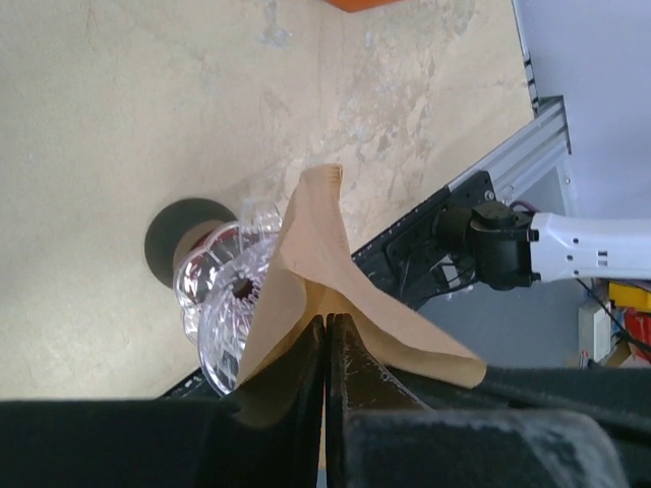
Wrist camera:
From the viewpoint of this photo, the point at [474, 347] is 666 millimetres away.
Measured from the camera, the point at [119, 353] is 411 millimetres away.
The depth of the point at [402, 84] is 511 millimetres.
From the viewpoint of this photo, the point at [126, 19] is 364 millimetres away.
